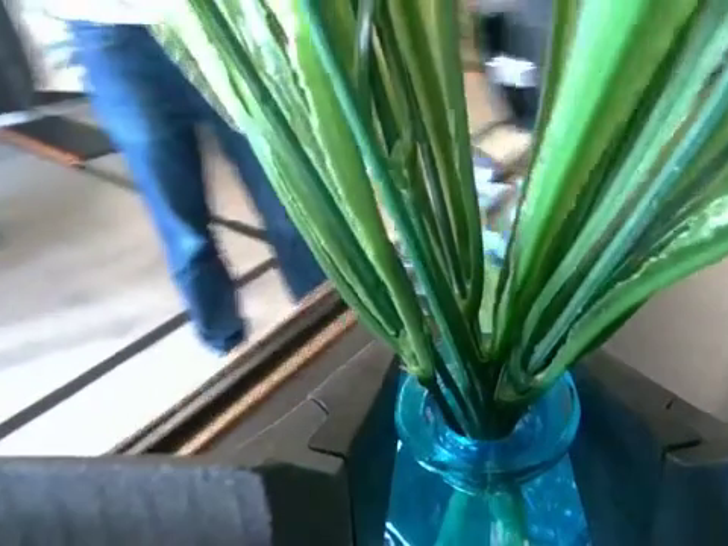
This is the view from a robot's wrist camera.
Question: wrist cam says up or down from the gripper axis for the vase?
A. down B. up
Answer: A. down

